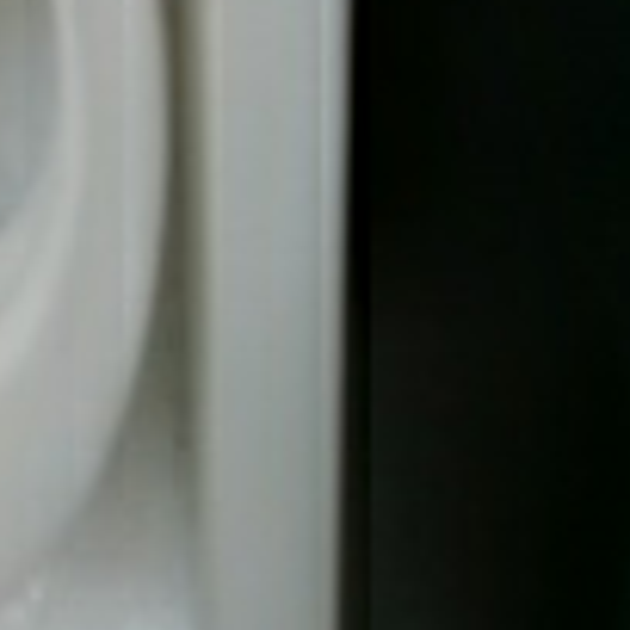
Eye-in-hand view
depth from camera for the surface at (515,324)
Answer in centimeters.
Roughly 8.7 centimeters
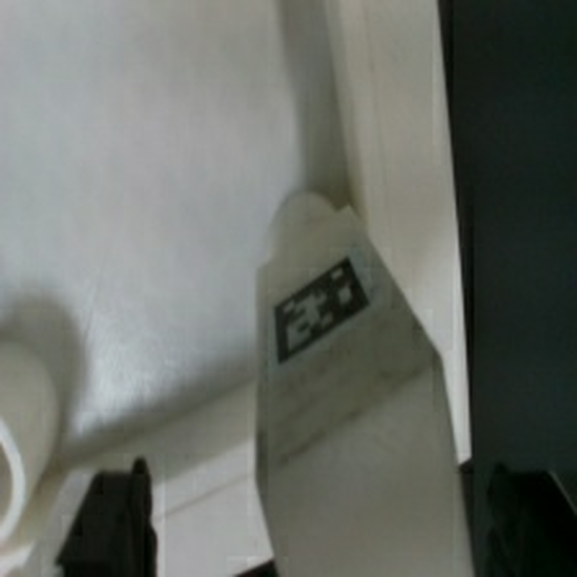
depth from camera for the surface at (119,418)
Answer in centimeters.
Roughly 15.6 centimeters
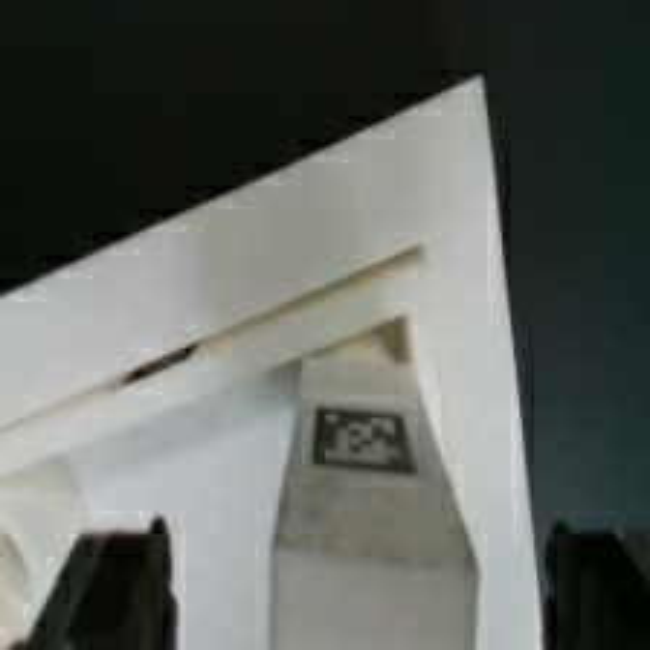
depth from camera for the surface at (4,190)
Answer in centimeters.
Roughly 15.1 centimeters
